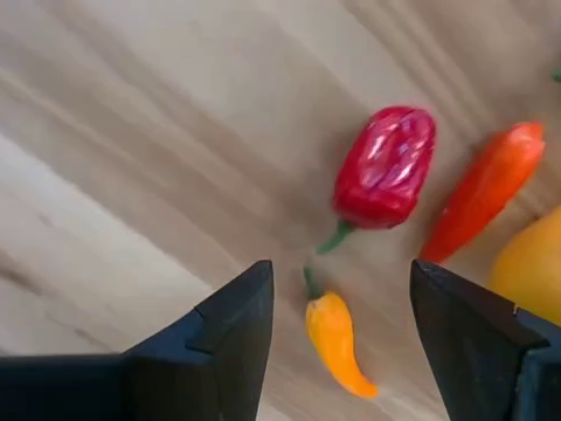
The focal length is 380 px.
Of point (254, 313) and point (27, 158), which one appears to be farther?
point (27, 158)

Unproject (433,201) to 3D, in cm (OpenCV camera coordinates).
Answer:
(5.2, -0.3, 12.6)

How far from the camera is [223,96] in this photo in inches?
4.81

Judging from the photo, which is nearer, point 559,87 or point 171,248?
point 559,87

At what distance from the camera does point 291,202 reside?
0.435 ft

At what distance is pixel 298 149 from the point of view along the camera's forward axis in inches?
4.93

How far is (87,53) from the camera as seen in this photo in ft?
0.404

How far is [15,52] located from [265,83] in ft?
0.262

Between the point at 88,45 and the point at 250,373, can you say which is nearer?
the point at 250,373

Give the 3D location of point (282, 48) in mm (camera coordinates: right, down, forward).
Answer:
(1, -49, 114)

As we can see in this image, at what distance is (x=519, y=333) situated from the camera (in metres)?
0.062

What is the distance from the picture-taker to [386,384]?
157 mm

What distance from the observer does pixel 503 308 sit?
72mm

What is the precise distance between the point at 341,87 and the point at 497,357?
85mm

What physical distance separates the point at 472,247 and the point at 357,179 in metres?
0.057

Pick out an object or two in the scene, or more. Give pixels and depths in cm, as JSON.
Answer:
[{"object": "small orange pepper", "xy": [334, 339], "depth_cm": 13.9}, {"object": "red pepper", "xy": [386, 166], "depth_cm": 10.4}]

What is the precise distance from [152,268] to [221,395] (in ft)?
0.319

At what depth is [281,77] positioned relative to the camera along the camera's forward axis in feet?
0.386
